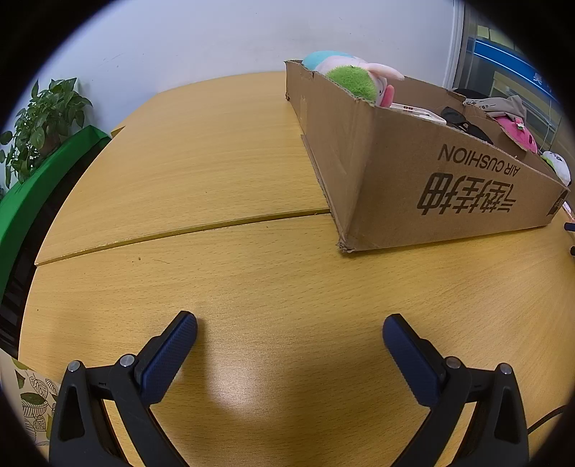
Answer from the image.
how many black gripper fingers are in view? There are two black gripper fingers in view.
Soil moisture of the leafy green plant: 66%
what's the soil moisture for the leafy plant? The leafy plant's soil moisture is 66%.
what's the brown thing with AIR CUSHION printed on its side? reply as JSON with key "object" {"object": "open cardboard box"}
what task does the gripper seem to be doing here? It looks like a tabletop pick-and-place task with a box of soft toys and other items, though nothing is being held yet.
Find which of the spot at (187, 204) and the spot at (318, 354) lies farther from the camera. The spot at (187, 204)
